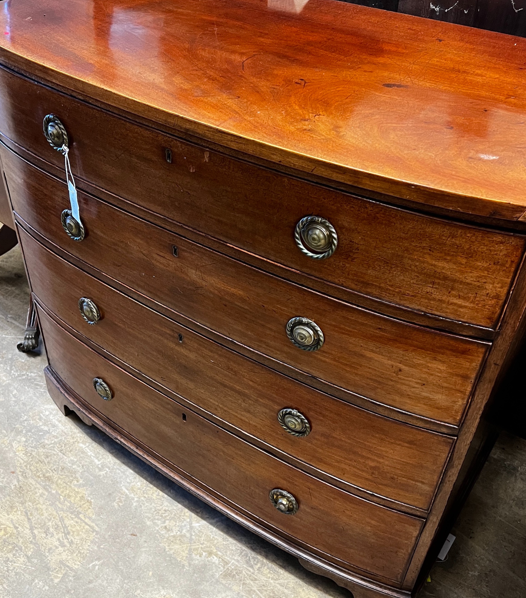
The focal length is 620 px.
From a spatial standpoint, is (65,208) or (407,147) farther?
(65,208)

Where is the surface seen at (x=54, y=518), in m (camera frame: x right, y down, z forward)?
(-0.51, 0.53, 1.52)

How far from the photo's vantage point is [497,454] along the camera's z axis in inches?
68.6

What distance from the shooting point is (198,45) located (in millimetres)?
1072

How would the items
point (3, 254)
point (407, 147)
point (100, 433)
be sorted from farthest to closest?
point (3, 254) > point (100, 433) > point (407, 147)

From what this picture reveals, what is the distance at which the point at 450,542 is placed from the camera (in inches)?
59.2

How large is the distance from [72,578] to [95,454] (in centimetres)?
34

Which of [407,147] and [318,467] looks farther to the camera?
[318,467]

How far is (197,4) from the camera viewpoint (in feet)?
4.08

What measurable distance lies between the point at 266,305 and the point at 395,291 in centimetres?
23

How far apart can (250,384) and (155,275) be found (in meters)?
0.27

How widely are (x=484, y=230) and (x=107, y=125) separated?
614mm

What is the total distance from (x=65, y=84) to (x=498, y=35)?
0.78m

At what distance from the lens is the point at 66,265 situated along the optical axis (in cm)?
135

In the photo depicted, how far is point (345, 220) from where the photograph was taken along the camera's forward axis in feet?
2.80

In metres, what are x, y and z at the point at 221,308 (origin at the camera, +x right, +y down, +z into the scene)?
(-0.07, 0.02, 1.09)

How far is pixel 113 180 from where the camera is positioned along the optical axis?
1.09m

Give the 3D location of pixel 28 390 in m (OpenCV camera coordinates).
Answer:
(-0.69, 0.27, 1.83)

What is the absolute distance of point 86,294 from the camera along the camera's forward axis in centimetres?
135

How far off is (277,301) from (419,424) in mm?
299

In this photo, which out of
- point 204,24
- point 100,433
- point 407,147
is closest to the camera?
point 407,147

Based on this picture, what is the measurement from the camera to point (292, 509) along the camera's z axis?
1279 millimetres

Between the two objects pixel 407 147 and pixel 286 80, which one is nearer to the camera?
pixel 407 147
